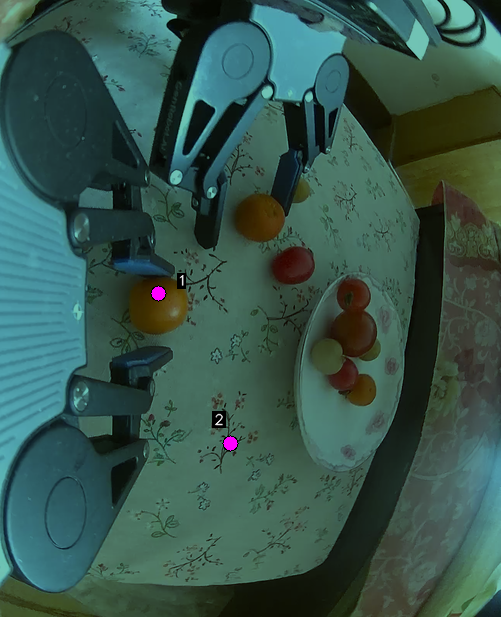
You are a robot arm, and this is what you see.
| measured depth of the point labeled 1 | 0.130 metres |
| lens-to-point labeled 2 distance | 0.193 metres |
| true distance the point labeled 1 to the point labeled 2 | 0.127 metres |
